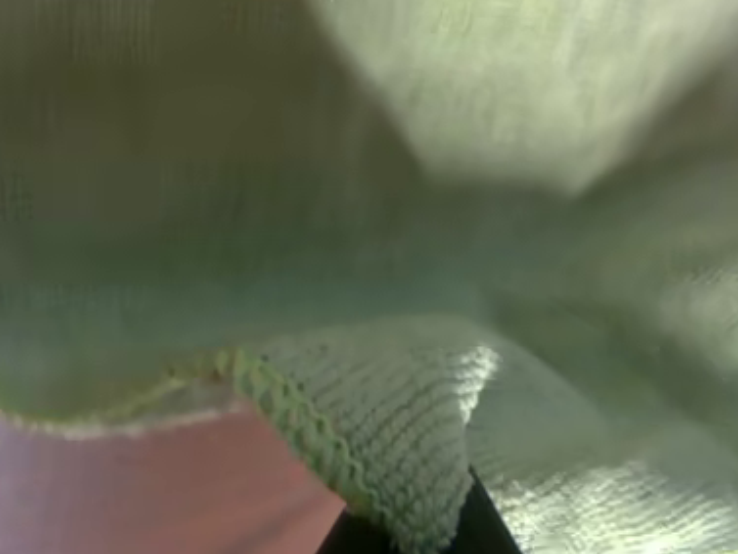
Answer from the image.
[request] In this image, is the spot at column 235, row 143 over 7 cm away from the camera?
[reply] yes
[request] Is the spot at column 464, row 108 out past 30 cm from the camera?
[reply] no
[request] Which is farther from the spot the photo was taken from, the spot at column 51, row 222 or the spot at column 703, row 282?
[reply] spot at column 703, row 282
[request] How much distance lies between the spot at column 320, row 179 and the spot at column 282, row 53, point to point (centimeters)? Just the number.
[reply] 2.8
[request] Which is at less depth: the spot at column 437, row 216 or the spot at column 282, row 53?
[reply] spot at column 282, row 53
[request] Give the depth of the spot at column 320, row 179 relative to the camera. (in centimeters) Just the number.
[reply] 13.8
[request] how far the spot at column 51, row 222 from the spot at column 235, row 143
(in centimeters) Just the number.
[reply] 3.5
